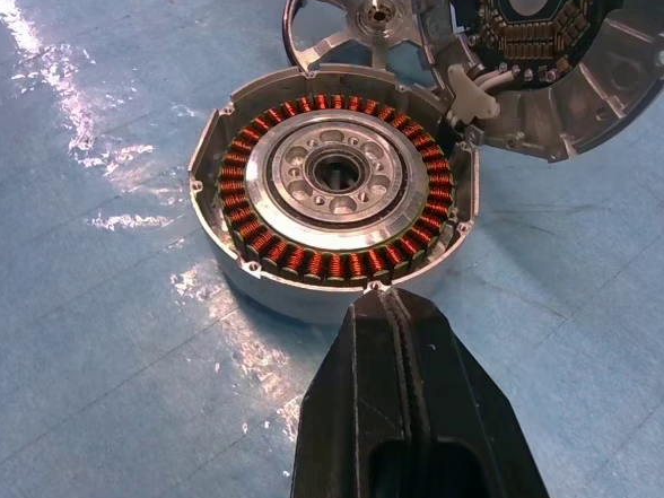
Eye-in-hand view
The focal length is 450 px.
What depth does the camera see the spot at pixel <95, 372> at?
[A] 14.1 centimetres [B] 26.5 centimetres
A

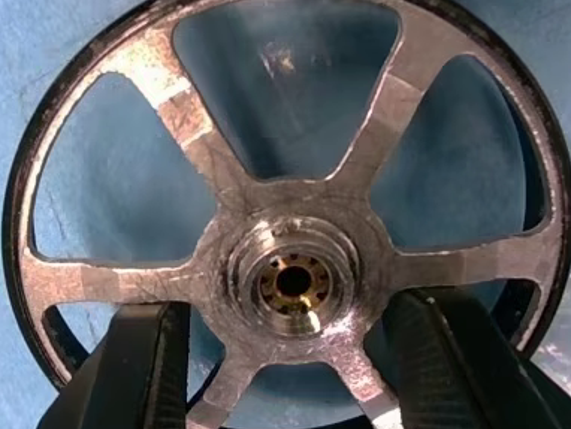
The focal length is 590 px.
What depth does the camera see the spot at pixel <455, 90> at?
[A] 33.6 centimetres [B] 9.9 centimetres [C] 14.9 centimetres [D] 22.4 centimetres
B

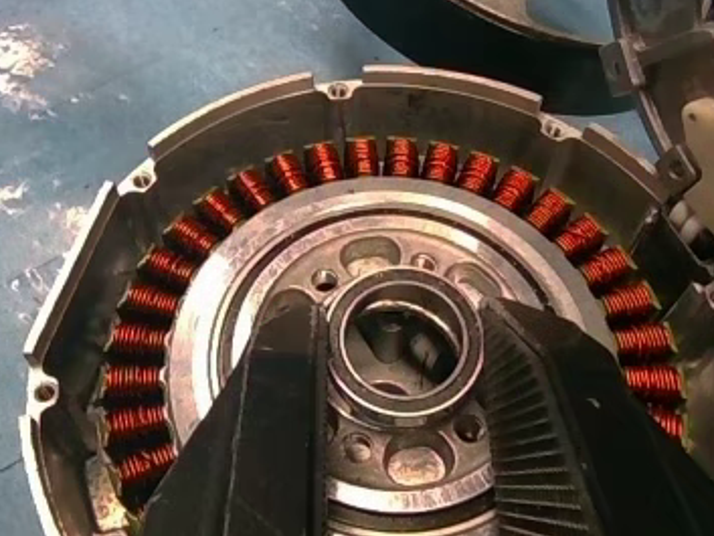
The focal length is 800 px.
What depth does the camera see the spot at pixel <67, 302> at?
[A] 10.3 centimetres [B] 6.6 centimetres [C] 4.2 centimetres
A

